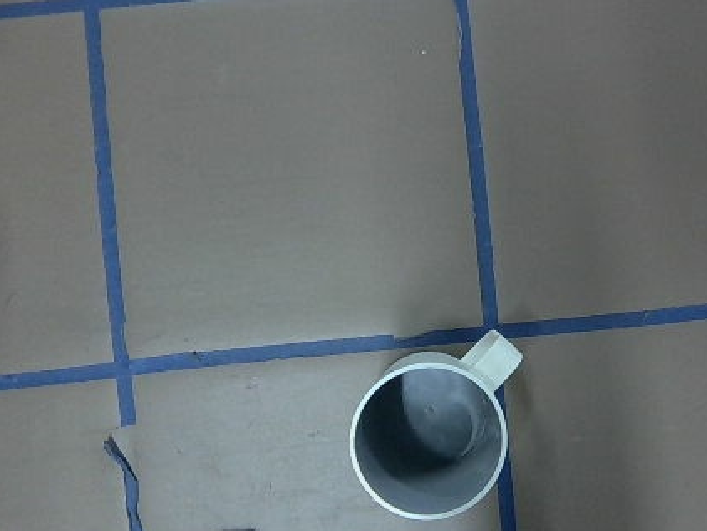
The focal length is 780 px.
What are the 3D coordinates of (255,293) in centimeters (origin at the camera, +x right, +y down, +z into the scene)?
(-6.3, 1.9, 51.3)

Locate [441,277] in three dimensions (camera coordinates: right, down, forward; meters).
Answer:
(0.057, 0.008, 0.503)

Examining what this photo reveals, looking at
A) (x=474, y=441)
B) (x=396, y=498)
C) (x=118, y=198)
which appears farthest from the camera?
(x=118, y=198)

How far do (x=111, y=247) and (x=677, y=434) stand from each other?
38.8 cm

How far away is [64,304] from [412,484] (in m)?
0.254

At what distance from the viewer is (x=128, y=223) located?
52.2cm

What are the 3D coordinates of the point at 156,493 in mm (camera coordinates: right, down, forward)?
(-127, 148, 517)

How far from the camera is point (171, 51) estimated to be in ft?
1.710

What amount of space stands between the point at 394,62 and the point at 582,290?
0.632 feet

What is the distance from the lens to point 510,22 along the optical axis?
0.501 m

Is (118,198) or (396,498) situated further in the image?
(118,198)

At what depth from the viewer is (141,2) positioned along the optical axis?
524 mm

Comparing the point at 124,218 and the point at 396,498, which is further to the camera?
the point at 124,218

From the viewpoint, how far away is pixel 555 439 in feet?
1.622

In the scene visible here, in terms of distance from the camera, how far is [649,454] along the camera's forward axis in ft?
1.602

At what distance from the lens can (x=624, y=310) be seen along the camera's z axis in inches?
19.34

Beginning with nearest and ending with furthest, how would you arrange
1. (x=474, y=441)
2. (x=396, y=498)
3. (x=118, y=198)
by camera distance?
(x=396, y=498) < (x=474, y=441) < (x=118, y=198)

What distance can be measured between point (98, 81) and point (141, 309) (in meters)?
0.151

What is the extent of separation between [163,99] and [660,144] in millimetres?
326

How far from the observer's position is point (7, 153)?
52.9 cm

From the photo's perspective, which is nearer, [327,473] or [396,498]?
[396,498]

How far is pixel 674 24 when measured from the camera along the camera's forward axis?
49.1 cm

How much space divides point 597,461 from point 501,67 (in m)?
0.264
